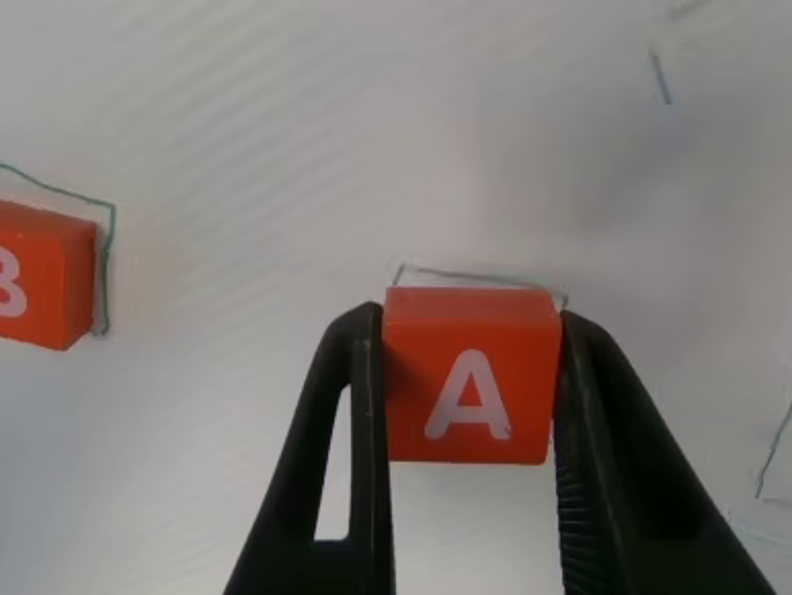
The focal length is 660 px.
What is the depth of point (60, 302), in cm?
15.4
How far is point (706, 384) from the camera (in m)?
0.171
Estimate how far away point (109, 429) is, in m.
0.187
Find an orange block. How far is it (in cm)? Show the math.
Pixel: (470, 339)
Endpoints: (471, 290), (471, 462)
Apparent span = 462 − 290 = 172 px
Real span ≈ 3.1 cm
Distance = focal length × real span / apparent span = 660 × 3.1 / 172 = 11.9 cm
